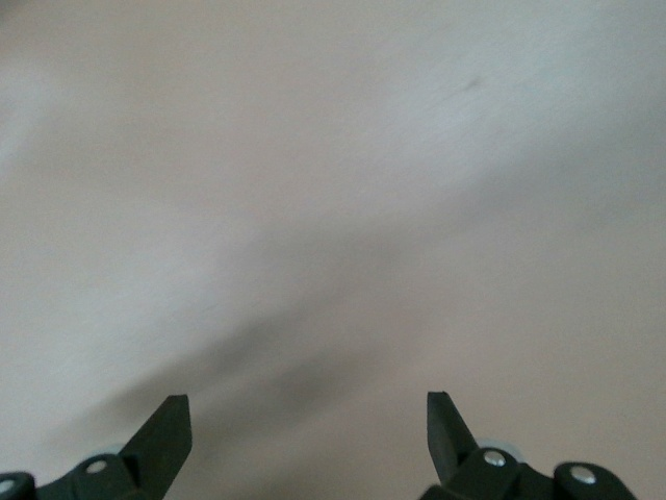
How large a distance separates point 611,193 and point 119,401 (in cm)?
46.2

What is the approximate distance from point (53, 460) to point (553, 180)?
0.527 meters

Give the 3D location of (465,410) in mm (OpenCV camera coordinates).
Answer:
(111, 136, 343)

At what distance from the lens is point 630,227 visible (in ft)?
1.011

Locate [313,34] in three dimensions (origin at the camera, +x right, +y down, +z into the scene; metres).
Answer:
(-0.017, -0.167, 0.309)

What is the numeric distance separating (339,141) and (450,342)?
0.189 m

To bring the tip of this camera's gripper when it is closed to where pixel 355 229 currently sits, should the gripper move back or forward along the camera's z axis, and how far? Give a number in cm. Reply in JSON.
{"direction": "forward", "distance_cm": 16.7}

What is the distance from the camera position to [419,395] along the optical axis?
0.347 metres

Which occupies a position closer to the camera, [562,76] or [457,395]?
[562,76]

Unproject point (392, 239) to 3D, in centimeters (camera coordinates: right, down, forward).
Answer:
(4.7, -1.0, 32.9)

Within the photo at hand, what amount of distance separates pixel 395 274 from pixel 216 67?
0.221 m

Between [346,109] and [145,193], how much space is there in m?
0.184

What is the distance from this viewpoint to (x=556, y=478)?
3.80 inches

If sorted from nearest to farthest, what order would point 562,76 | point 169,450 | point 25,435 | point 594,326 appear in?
point 169,450 < point 562,76 < point 594,326 < point 25,435

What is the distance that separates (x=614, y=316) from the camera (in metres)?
0.320

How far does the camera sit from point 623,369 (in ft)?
1.069

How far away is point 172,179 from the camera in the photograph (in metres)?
0.339

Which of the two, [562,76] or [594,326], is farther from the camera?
[594,326]

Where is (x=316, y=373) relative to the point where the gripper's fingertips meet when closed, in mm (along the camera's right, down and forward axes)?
(-6, 47, 190)

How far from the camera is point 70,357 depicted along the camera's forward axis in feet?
1.229

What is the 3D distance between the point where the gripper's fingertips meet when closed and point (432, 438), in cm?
5.1

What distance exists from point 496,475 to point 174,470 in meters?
0.101

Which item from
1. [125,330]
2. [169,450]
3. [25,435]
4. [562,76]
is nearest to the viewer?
[169,450]

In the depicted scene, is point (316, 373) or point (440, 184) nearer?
point (440, 184)

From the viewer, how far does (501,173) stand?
312 mm

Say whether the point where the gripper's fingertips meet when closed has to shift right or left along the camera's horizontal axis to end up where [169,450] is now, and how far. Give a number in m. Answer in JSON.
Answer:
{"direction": "left", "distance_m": 0.044}

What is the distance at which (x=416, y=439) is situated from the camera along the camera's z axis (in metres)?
0.354
